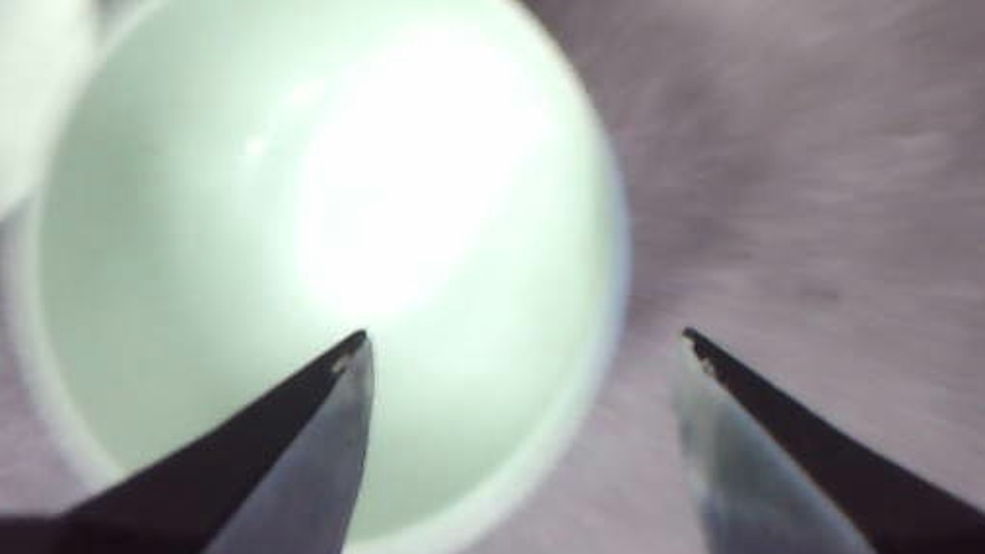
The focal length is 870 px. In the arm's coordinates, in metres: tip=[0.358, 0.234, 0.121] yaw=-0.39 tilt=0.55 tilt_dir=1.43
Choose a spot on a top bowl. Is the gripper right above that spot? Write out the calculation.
Top bowl: at (327, 137)
Spot straight below the gripper: (565, 346)
Gap right in the picture ~ -0.071 m
Gap up in the picture ~ 0.057 m
Picture right, in the arm's axes = (cos(yaw), sin(yaw)) = (cos(-0.39), sin(-0.39)) = (0.925, -0.380)
Picture up, in the arm's axes = (-sin(yaw), cos(yaw)) = (0.380, 0.925)
Move = gap right * picture right + gap up * picture up = -0.071 * (0.925, -0.380) + 0.057 * (0.380, 0.925) = (-0.044, 0.080) m
Goal = tip + move = (0.358, 0.234) + (-0.044, 0.080) = (0.314, 0.314) m
Length of the move = sqrt((-0.044)**2 + 0.080**2) = 0.091 m
Lined up (within 0.02 m)? 0.091 >= 0.02, so no
